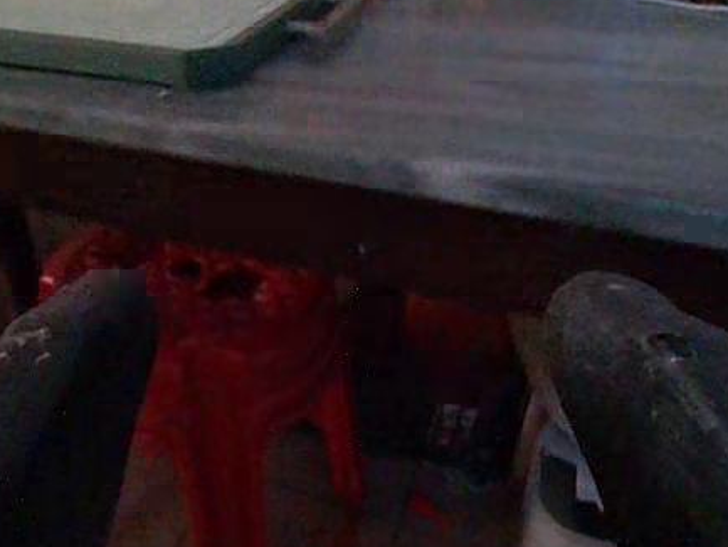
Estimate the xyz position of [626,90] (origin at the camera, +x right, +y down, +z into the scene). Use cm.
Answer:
(14.5, -10.2, 39.5)

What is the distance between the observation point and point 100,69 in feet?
1.171

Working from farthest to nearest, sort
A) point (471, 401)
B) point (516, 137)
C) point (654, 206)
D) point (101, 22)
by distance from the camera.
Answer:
point (471, 401), point (101, 22), point (516, 137), point (654, 206)

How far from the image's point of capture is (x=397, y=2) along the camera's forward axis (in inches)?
20.71

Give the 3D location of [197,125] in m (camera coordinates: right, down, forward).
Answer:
(-0.079, -0.070, 0.319)

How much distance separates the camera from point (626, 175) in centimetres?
30.3

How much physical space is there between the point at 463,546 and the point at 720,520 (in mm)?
930

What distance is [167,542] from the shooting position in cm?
85.2

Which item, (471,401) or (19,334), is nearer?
(19,334)

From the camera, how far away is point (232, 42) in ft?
1.203

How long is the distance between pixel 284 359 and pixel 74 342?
0.521m

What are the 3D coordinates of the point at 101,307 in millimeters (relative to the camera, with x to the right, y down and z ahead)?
(-31, 4, 80)

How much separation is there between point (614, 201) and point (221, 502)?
44.8 cm

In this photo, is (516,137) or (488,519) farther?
(488,519)

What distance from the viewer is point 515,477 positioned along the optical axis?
91.3 cm

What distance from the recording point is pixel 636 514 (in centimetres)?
7.7

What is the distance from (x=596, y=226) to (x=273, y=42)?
0.734ft

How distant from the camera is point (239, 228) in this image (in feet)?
1.173

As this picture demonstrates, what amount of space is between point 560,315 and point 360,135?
233 mm

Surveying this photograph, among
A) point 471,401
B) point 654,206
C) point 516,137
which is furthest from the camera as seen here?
point 471,401

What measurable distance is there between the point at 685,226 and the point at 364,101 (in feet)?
0.528

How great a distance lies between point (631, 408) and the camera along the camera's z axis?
0.078m

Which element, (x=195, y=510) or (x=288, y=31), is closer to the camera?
(x=288, y=31)
